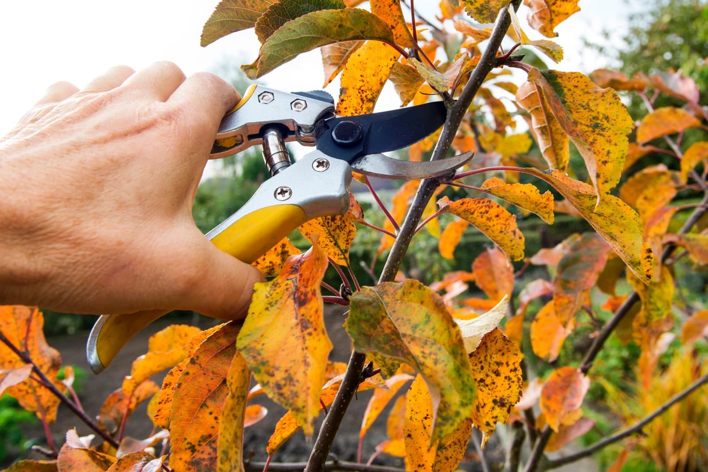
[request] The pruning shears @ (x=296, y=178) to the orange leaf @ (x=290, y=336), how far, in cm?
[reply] 8.7 cm
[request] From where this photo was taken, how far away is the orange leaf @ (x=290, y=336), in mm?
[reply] 235 mm
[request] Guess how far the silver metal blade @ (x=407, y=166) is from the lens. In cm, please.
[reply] 30.5 cm
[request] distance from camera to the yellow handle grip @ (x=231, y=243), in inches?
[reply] 10.8 in
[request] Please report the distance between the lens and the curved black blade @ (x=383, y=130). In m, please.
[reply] 0.316 m
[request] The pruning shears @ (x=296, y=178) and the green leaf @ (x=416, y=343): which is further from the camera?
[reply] the pruning shears
